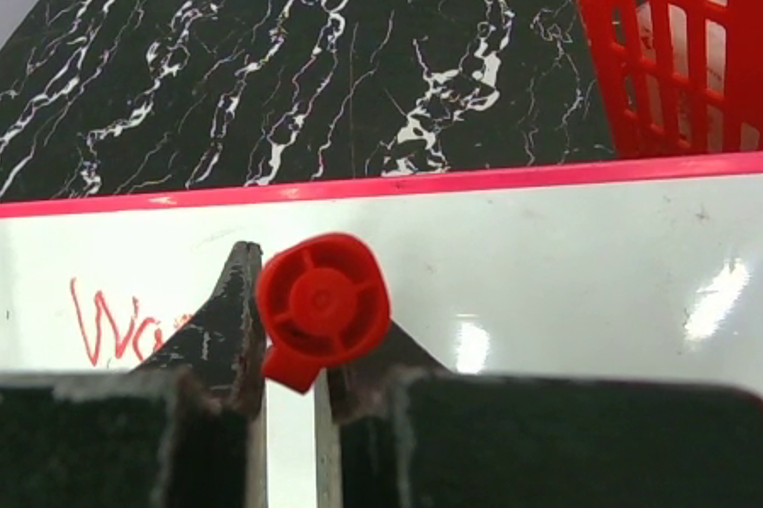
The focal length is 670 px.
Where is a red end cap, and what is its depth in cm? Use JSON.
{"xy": [323, 296], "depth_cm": 7.6}
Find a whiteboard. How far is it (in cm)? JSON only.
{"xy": [685, 267], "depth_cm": 18.1}
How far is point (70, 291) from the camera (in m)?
0.264
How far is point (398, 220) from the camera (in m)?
0.211
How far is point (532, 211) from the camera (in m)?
0.195
